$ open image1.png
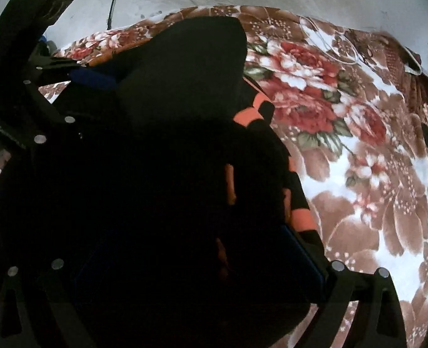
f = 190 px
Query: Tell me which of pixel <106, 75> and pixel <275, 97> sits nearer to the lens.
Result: pixel <106, 75>
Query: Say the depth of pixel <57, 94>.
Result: 33.7 cm
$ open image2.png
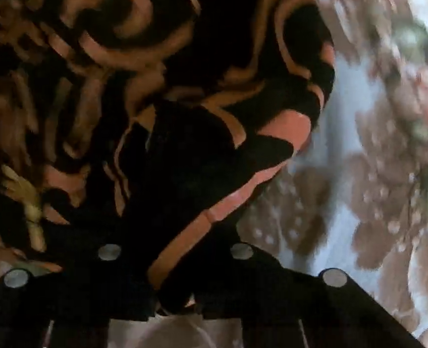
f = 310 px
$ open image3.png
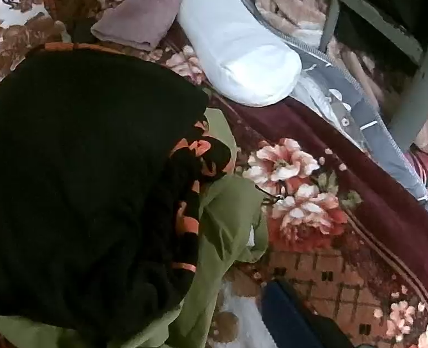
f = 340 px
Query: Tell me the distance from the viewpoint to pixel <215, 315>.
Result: 34.5 cm
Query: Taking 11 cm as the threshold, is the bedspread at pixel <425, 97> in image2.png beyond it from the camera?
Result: yes
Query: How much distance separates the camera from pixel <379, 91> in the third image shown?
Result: 53.0 cm
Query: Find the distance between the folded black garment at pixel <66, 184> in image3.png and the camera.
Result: 26.5 cm
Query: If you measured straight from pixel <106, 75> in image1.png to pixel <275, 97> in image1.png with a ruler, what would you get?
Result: 24.9 cm
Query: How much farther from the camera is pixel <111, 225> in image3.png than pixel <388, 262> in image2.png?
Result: 5.1 cm
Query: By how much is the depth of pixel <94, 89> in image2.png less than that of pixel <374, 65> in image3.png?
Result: 30.9 cm
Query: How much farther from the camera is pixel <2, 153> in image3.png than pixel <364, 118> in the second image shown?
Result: 4.7 cm
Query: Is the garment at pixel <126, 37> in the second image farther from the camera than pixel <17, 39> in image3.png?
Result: no
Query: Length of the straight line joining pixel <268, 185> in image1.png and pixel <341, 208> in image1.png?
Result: 13.0 cm
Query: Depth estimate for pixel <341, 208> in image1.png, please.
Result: 17.9 cm
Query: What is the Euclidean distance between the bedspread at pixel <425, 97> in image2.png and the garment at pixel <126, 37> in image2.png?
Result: 25.2 cm
